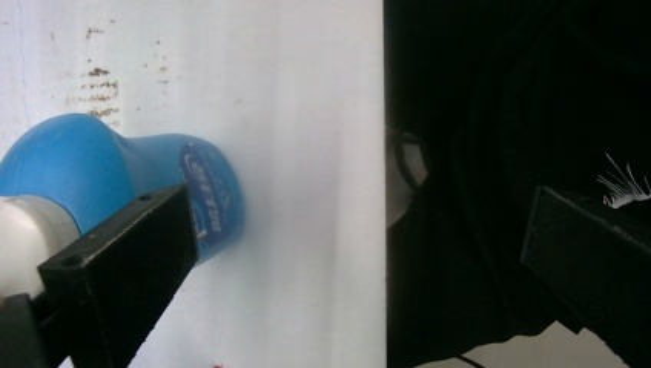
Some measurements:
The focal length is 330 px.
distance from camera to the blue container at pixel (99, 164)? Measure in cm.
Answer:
12.3
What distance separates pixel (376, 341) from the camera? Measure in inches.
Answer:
11.3
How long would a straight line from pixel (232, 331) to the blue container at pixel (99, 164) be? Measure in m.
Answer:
0.211
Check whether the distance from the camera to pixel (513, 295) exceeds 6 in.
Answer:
Yes
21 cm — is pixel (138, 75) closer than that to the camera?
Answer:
No
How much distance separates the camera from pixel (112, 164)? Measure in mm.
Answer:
127
